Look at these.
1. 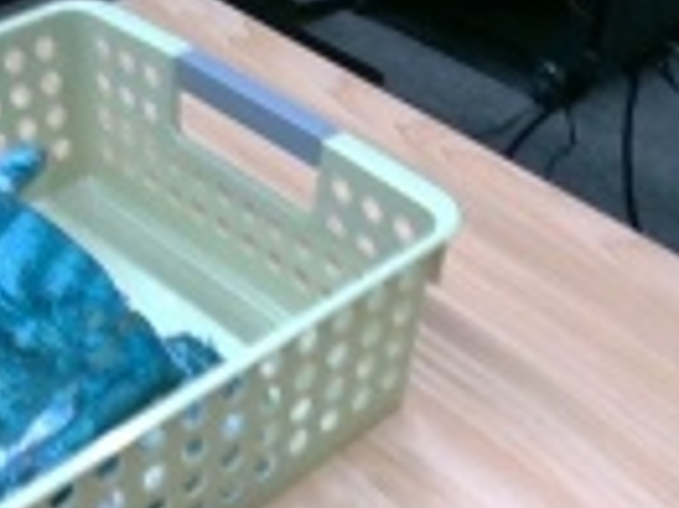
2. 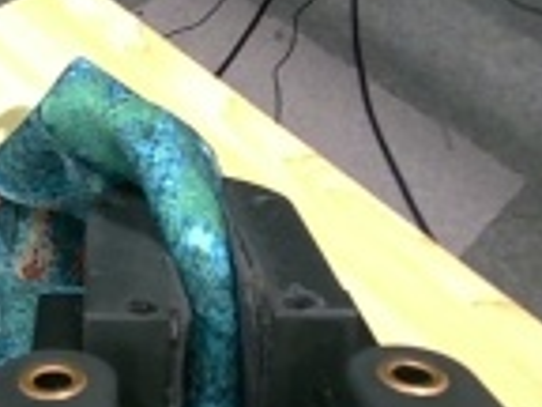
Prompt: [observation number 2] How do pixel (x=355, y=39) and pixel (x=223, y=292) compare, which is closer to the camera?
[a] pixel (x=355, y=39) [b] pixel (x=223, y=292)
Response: b

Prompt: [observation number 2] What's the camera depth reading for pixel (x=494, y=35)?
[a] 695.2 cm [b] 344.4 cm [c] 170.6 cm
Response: c

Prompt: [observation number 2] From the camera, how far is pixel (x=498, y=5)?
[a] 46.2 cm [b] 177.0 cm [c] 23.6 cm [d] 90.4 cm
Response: b

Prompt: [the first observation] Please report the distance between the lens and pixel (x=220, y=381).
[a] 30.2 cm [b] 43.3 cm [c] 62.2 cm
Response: a

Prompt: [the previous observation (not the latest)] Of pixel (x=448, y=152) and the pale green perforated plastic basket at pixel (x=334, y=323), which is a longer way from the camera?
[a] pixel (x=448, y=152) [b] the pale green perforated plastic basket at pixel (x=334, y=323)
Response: a

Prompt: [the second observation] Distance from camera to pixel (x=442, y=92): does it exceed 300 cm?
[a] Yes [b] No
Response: b

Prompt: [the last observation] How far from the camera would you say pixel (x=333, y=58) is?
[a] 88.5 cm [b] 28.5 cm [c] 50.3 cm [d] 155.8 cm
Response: d

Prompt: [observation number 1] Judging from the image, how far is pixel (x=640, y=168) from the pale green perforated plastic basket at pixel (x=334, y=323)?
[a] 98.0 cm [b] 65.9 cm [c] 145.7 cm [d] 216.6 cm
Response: c

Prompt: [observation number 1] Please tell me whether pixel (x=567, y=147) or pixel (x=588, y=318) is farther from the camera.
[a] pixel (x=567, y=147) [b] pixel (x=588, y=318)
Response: a

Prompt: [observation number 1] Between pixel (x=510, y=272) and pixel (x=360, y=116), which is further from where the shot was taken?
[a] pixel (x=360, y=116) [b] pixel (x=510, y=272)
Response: a

